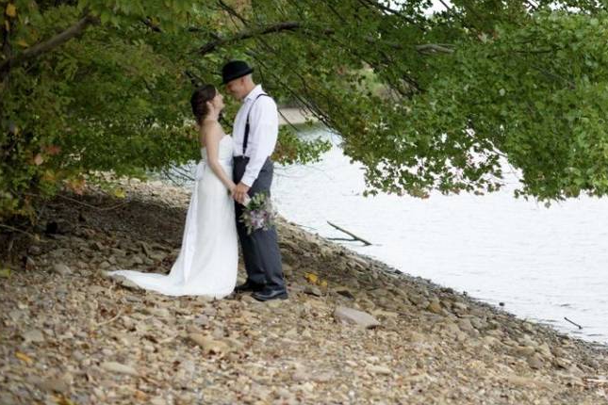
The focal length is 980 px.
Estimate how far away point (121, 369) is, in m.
6.516
